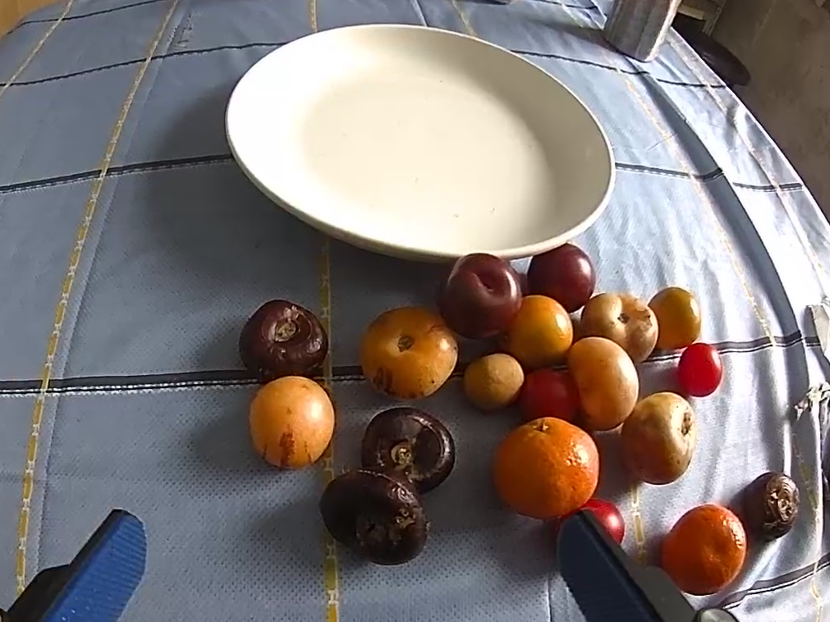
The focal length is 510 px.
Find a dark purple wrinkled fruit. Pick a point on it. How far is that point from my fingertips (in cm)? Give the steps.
Where the fingertips would meet: at (349, 507), depth: about 13.1 cm
Dark purple wrinkled fruit: at (282, 340), depth: about 23.9 cm
Ahead = object depth - fingertip depth = 23.9 - 13.1 = 10.8 cm
Right of the fingertips: about -3.2 cm
Down from the fingertips: about -5.2 cm
Total distance = sqrt(ahead^2 + right^2 + down^2) = sqrt(10.8^2 + (-3.2)^2 + (-5.2)^2) = 12.4 cm
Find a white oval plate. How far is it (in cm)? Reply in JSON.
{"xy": [424, 143], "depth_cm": 31.6}
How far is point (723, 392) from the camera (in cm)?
25.6
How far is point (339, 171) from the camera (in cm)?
30.0
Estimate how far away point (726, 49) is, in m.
1.099
